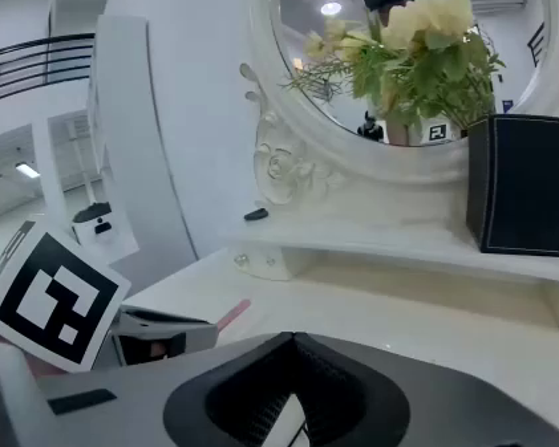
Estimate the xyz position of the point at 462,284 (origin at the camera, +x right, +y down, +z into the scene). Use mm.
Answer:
(251, 83, 204)

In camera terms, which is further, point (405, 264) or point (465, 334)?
point (405, 264)

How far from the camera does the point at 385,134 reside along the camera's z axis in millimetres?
246

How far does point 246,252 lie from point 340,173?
0.22 metres

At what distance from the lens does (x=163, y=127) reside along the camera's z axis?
82.1 cm

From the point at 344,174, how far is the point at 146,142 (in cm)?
91.5

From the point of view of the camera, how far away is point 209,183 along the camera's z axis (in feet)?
2.29

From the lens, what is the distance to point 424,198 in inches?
9.32

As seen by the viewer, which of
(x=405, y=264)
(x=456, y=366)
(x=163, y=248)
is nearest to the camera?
(x=456, y=366)

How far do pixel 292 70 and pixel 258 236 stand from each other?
0.31 metres

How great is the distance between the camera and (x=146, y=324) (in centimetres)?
13.4

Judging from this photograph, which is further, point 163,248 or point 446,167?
point 163,248

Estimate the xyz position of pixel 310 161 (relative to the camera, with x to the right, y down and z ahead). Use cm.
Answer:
(5.4, -11.3, 35.1)

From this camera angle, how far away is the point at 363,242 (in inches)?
8.54

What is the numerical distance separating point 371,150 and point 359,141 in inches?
0.91

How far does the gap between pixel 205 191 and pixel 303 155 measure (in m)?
0.50

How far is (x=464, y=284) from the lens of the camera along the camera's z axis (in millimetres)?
204

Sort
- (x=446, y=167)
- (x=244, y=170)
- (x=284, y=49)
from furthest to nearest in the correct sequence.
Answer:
1. (x=244, y=170)
2. (x=284, y=49)
3. (x=446, y=167)

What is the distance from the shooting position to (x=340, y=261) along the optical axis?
0.35 m

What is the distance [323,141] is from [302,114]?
60mm

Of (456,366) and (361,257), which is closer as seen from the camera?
(456,366)

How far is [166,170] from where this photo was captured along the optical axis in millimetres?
887

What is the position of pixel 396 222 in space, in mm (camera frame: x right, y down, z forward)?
(161, -3, 249)
